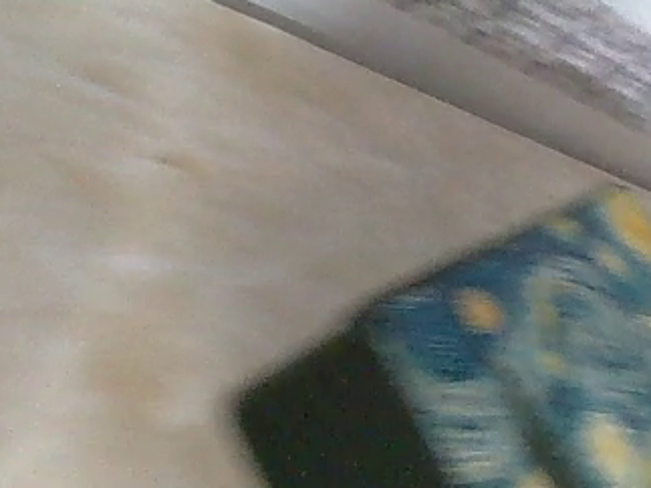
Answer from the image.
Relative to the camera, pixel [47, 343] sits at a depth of 27.0 cm.
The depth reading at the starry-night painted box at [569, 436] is 28.2 cm.
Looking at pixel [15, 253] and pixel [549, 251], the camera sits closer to pixel [15, 253].
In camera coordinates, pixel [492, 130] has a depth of 53.8 cm.
